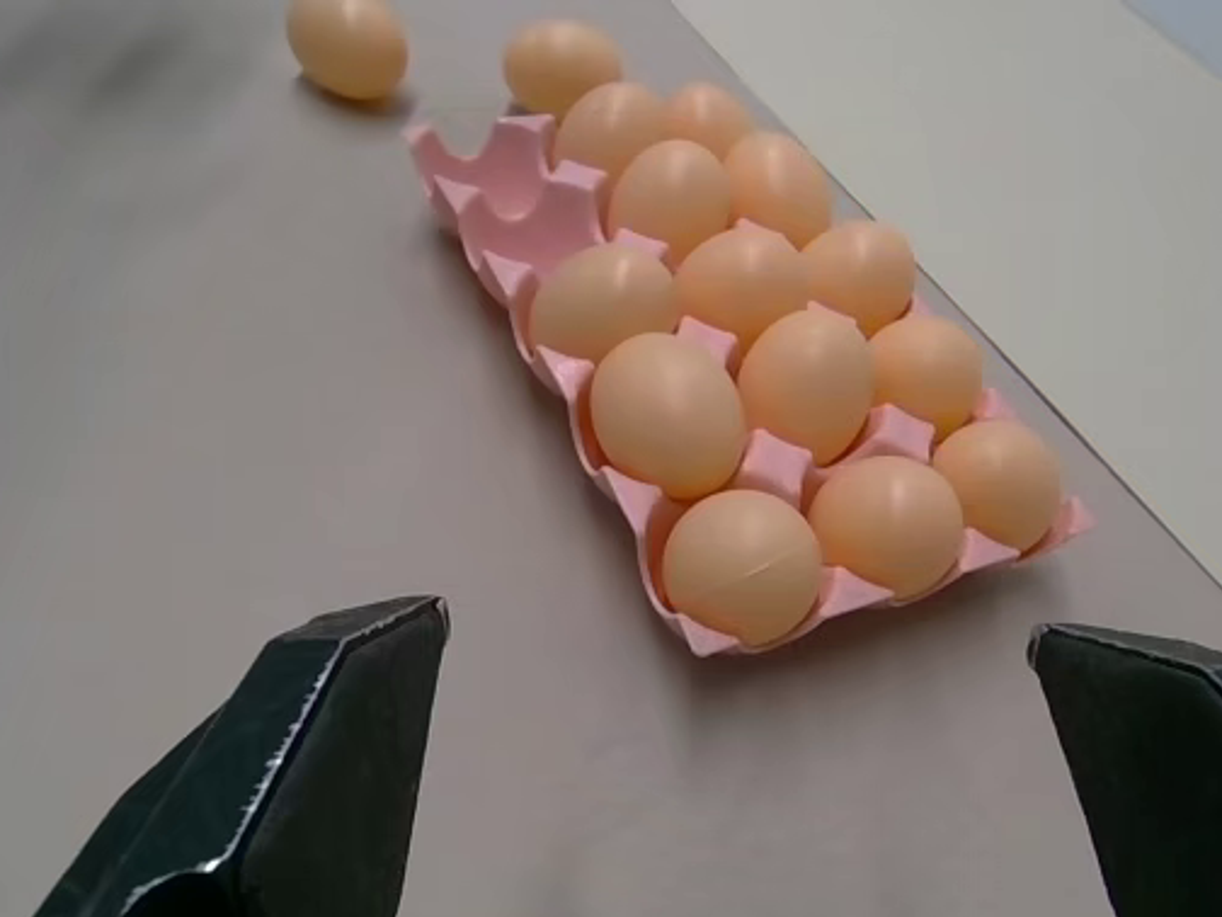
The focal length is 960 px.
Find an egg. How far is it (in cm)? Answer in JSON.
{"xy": [743, 556], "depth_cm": 22.8}
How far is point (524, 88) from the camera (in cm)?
39.0
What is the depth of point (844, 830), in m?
0.230
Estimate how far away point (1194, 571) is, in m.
0.319
